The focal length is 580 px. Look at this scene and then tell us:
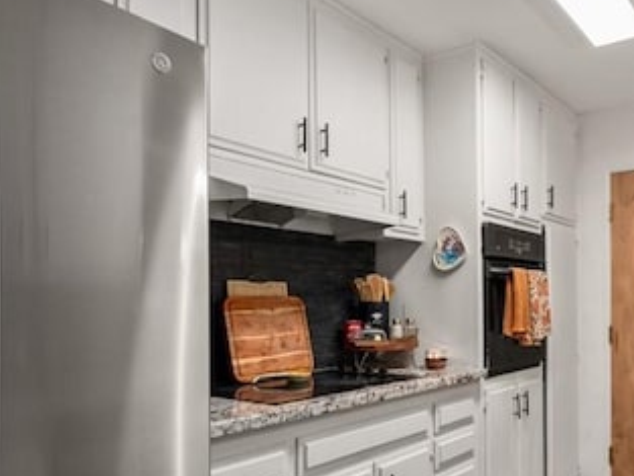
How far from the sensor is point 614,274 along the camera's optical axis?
3.26 m

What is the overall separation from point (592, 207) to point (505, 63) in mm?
1173

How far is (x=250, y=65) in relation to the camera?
209 cm

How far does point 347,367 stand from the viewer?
2.64 metres

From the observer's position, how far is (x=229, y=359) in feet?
7.23

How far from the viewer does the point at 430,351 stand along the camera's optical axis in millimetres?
2548

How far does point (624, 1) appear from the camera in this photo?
2.02 meters

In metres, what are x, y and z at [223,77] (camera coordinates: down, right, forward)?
(-0.50, -0.27, 2.01)

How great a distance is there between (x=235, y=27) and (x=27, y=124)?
1135 mm

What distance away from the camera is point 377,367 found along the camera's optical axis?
258cm

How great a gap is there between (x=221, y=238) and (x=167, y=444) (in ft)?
4.01

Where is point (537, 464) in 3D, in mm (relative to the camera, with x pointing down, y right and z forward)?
(1229, 1190, 2850)

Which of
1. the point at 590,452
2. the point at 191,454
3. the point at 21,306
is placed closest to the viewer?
the point at 21,306

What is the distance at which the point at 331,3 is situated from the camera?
7.93ft

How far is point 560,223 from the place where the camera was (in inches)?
128

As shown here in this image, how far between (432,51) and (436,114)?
0.98 feet

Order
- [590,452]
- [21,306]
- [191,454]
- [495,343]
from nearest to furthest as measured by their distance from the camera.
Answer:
[21,306], [191,454], [495,343], [590,452]

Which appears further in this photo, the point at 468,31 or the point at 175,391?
the point at 468,31

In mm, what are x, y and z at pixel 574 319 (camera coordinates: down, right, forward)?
(499, 1600, 3326)

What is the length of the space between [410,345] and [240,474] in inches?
43.2

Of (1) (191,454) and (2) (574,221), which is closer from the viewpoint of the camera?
(1) (191,454)

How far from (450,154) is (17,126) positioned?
6.48 ft

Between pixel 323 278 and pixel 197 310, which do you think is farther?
pixel 323 278
